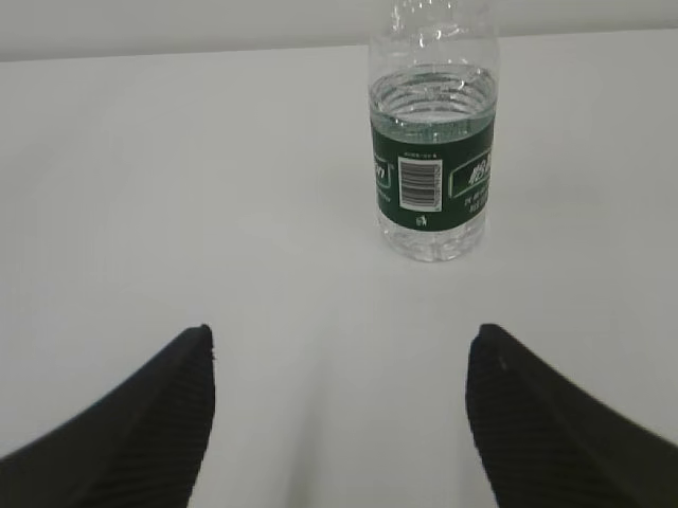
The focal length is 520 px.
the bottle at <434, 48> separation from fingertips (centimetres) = 15
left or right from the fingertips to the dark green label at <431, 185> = right
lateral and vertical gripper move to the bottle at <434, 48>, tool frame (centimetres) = right 4, up 5
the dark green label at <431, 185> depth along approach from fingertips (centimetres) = 14
